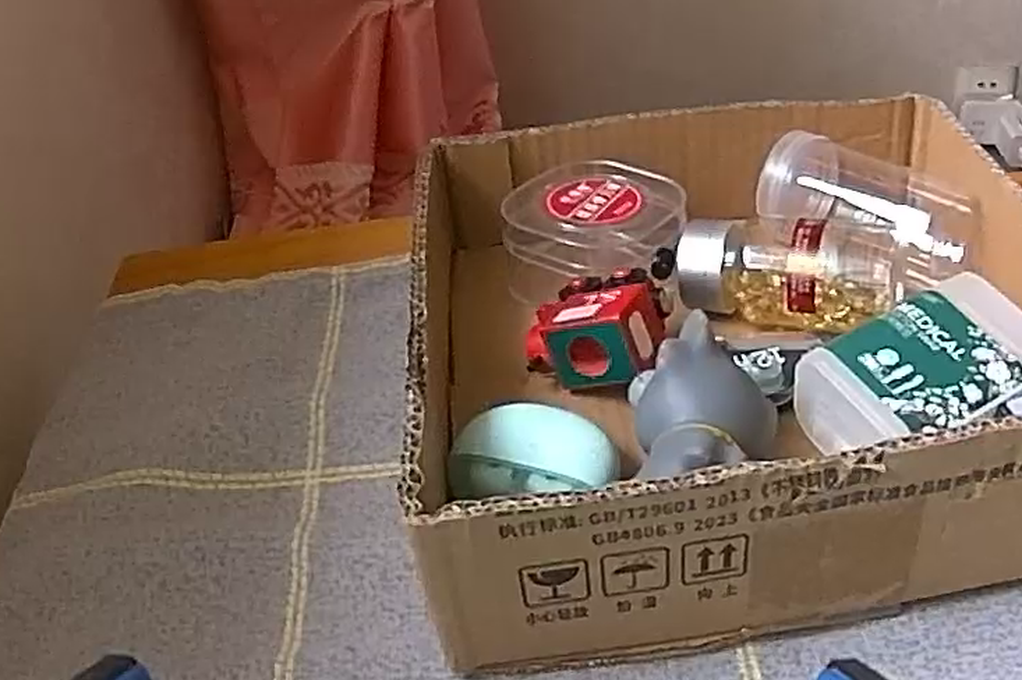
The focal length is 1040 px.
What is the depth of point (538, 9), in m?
1.088
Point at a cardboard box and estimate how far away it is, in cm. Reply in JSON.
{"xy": [801, 541], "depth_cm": 29.5}
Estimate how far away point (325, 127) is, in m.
0.837
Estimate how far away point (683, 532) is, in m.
0.288
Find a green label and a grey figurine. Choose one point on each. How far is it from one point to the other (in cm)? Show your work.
Green label: pixel (925, 358), depth ≈ 33.2 cm
Grey figurine: pixel (700, 414), depth ≈ 32.8 cm
Gap in the image plane ≈ 8.3 cm
Depth gap = 33.2 - 32.8 = 0.4 cm
Straight-line distance = √(gap in the image plane² + depth gap²) = √(8.3² + 0.4²) = 8.3 cm
